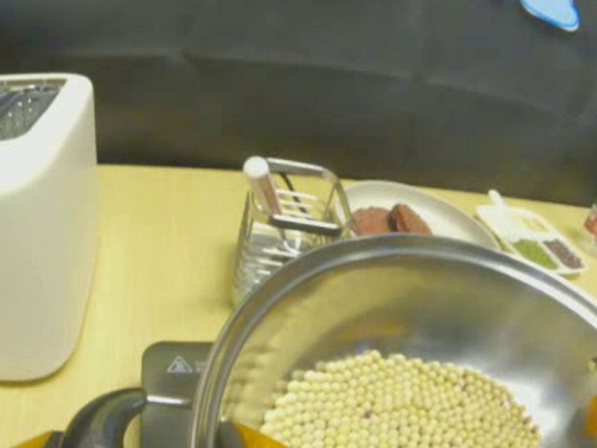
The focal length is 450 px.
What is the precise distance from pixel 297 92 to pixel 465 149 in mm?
312

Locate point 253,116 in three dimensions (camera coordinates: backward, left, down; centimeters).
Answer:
(-56.3, 5.1, -15.8)

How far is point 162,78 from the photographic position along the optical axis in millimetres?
501

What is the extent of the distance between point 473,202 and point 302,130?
338mm

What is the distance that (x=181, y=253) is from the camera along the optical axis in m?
0.43

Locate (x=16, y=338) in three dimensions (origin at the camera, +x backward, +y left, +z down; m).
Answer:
(-0.226, 0.171, 0.083)

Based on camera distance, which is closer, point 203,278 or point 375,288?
point 375,288

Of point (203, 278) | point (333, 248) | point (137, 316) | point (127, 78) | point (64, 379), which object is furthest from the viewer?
point (127, 78)

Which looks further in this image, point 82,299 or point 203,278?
point 203,278

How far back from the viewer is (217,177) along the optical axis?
22.47 inches

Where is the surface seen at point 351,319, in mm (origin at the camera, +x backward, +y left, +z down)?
(-242, -32, 58)

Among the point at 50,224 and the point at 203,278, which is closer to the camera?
the point at 50,224

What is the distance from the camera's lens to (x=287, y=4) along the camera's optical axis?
499 mm

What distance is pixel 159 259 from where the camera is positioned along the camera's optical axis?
1.363 ft

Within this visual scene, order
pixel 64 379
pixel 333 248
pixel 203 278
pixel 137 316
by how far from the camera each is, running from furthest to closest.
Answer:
pixel 203 278 → pixel 137 316 → pixel 64 379 → pixel 333 248

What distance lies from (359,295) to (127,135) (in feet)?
1.36

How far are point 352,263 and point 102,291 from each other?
0.24 metres

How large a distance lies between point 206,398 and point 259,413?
0.210 feet

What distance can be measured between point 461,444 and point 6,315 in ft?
0.90

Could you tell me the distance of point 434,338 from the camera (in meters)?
0.26

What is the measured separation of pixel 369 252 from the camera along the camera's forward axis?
0.24m

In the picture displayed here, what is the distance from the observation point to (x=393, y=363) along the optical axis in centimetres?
24.6

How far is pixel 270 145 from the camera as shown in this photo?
1.940 ft
